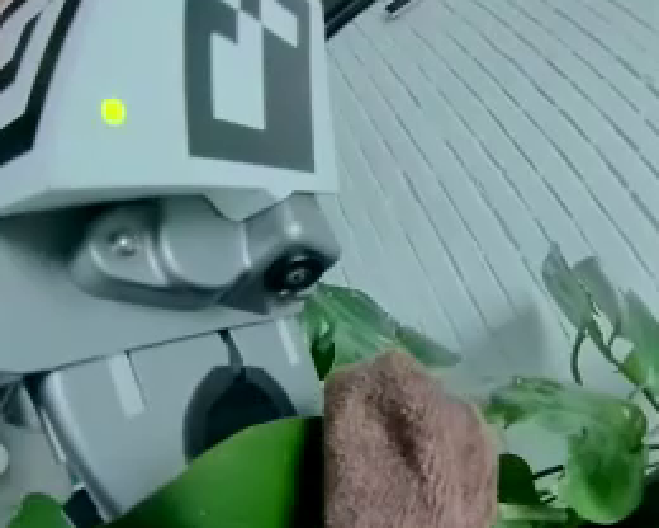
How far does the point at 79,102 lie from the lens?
62 millimetres

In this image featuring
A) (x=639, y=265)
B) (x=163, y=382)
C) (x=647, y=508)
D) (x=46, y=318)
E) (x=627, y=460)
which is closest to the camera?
(x=46, y=318)

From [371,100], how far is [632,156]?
2.393 ft

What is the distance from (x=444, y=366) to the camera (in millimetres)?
498

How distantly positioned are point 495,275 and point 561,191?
8.72 inches

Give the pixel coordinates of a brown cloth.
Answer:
(399,506)

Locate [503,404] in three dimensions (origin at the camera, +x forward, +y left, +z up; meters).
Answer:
(0.209, -0.106, -0.085)

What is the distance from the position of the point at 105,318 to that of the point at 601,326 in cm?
47.7

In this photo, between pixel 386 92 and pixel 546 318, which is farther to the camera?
pixel 386 92

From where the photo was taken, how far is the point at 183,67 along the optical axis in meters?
0.083

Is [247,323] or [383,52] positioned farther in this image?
[383,52]

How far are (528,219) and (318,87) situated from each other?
2.352 ft

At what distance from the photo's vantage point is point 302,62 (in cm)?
12.4

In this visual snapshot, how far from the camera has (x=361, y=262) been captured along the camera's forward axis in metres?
0.952

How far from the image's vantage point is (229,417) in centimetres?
11.6

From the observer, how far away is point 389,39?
3.848 ft

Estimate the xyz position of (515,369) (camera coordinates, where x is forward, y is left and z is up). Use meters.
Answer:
(0.640, -0.346, -0.190)

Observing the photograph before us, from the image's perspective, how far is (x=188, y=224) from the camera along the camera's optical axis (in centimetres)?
10.8

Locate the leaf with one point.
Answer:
(178, 506)
